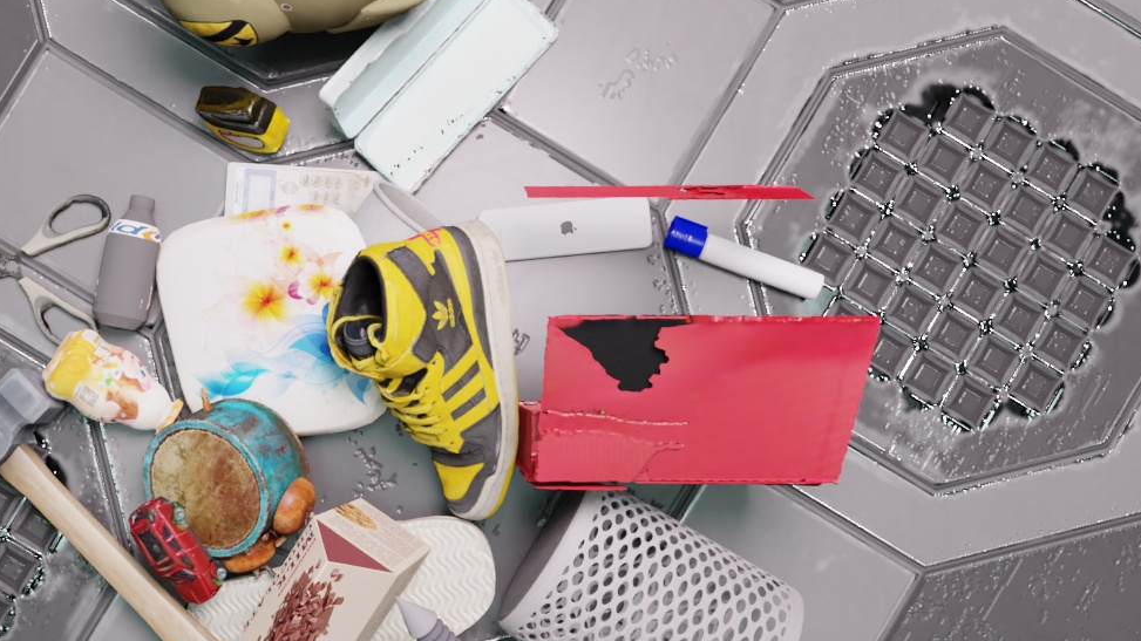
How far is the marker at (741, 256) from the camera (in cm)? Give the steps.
Edge pixels: (668, 229), (822, 288)
True size across the line of sight: about 13.9 cm
Size in the image = sqrt((822 - 668)^2 + (288 - 229)^2) = 165 px
Focal length: about 1080 px
Distance = focal length * true size / size in the image = 1080 * 13.9 / 165 = 91.0 cm
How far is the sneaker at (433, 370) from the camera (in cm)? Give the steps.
Edge pixels: (433, 228), (471, 521)
True size across the line of sight: about 22.3 cm
Size in the image = sqrt((471 - 433)^2 + (521 - 228)^2) = 295 px
Distance = focal length * true size / size in the image = 1080 * 22.3 / 295 = 81.6 cm
